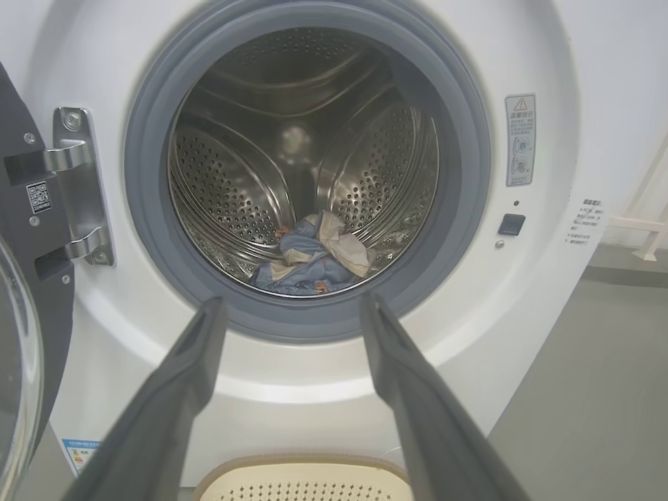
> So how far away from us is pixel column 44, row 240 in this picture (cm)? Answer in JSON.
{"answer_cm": 23}
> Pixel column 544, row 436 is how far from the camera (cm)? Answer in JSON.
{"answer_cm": 68}
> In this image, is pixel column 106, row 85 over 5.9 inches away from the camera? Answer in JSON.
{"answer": true}
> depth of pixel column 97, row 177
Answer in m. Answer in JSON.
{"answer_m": 0.27}
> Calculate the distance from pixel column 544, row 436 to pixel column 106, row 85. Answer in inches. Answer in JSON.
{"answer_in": 35}
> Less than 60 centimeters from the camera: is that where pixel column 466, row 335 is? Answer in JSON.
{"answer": true}
